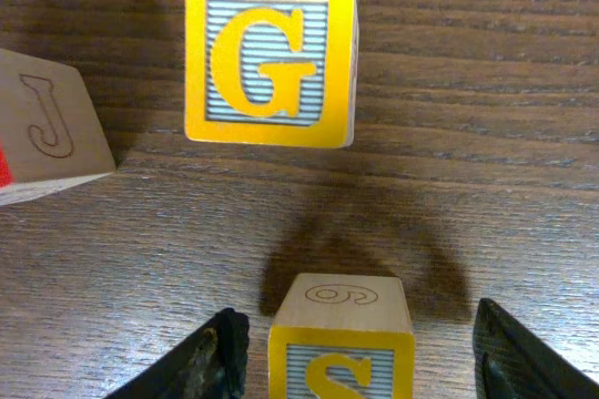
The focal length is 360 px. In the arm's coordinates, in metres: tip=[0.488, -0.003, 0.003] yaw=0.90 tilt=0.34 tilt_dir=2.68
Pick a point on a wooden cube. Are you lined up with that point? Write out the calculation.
Wooden cube: pixel (341, 339)
Spot straight below the gripper: (344, 327)
Offset right in the picture ~ 0.001 m
Offset up in the picture ~ 0.008 m (measured parallel to the ground, though from here the point appears below the landing spot)
Picture right, in the arm's axes = (cos(yaw), sin(yaw)) = (cos(0.90), sin(0.90)) = (0.622, 0.783)
Picture up, in the arm's axes = (-sin(yaw), cos(yaw)) = (-0.783, 0.622)
Move = offset right * picture right + offset up * picture up = 0.001 * (0.622, 0.783) + 0.008 * (-0.783, 0.622) = (-0.006, 0.006) m
Goal = tip + move = (0.488, -0.003) + (-0.006, 0.006) = (0.482, 0.003) m
Length of the move = sqrt((-0.006)**2 + 0.006**2) = 0.008 m
Lined up (within 0.02 m)? 0.008 < 0.02, so yes
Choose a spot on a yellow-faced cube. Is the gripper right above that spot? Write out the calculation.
Yellow-faced cube: pixel (272, 79)
Spot straight below the gripper: (344, 327)
Offset right in the picture ~ -0.013 m
Offset up in the picture ~ 0.060 m
Picture right, in the arm's axes = (cos(yaw), sin(yaw)) = (cos(0.90), sin(0.90)) = (0.622, 0.783)
Picture up, in the arm's axes = (-sin(yaw), cos(yaw)) = (-0.783, 0.622)
Move = offset right * picture right + offset up * picture up = -0.013 * (0.622, 0.783) + 0.060 * (-0.783, 0.622) = (-0.055, 0.027) m
Goal = tip + move = (0.488, -0.003) + (-0.055, 0.027) = (0.433, 0.024) m
Length of the move = sqrt((-0.055)**2 + 0.027**2) = 0.061 m
Lined up (within 0.02 m)? 0.061 >= 0.02, so no
